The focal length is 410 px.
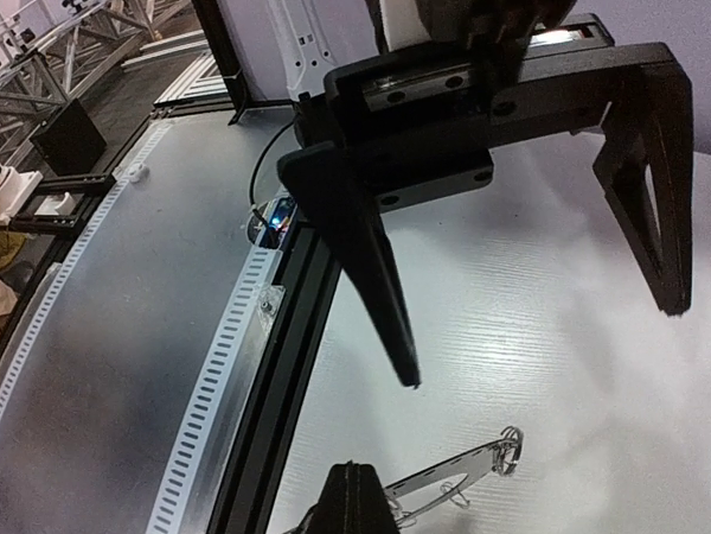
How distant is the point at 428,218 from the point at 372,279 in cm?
40.8

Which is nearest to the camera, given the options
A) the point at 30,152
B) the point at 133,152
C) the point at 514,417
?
the point at 514,417

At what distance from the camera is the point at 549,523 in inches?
11.03

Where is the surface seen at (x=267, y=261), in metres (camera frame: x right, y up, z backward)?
(-0.112, 0.007, -0.508)

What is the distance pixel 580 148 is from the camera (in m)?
0.548

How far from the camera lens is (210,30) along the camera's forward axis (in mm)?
610

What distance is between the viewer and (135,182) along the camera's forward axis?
678 millimetres

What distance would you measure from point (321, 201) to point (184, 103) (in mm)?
886

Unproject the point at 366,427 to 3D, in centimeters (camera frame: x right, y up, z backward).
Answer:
(1.1, -15.4, -36.8)

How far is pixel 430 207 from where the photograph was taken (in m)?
0.519

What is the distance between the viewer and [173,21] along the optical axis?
3.614 meters

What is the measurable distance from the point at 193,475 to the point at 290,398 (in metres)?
0.134

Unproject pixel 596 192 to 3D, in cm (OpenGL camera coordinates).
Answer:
(33.6, 10.4, -49.2)

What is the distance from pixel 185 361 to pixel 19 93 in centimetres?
381.8

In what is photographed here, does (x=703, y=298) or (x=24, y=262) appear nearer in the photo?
(x=703, y=298)

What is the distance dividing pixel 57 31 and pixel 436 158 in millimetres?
4136

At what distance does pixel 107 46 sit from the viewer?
3.302 m

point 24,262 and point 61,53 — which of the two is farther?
point 61,53

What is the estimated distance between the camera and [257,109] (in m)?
0.744

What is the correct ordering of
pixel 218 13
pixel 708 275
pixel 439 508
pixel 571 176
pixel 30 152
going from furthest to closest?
pixel 30 152 → pixel 218 13 → pixel 571 176 → pixel 708 275 → pixel 439 508

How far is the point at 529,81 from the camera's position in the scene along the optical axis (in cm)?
10.3

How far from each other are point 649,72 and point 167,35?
4.470m

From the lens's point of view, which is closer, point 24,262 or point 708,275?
point 708,275
